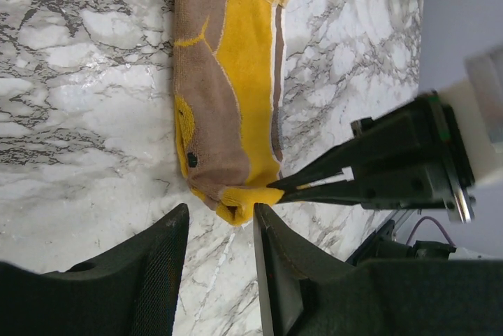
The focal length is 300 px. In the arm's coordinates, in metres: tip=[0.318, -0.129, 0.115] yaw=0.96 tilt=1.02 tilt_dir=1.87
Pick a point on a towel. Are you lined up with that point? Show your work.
Towel: pixel (229, 36)
Where the gripper would land if it went straight down: (124, 184)
Error right in the picture ≈ 0.092 m
Error up in the picture ≈ 0.118 m
Picture right, in the arm's axes = (cos(yaw), sin(yaw)) = (cos(0.96), sin(0.96)) = (0.574, 0.819)
Picture up, in the arm's axes = (-sin(yaw), cos(yaw)) = (-0.819, 0.574)
Move = error right × picture right + error up × picture up = 0.092 × (0.574, 0.819) + 0.118 × (-0.819, 0.574) = (-0.044, 0.143) m
Target = tip + move = (0.318, -0.129) + (-0.044, 0.143) = (0.274, 0.014) m
Length of the move = √((-0.044)² + 0.143²) = 0.150 m
Lined up (within 0.02 m)? 0.150 ≥ 0.02, so no
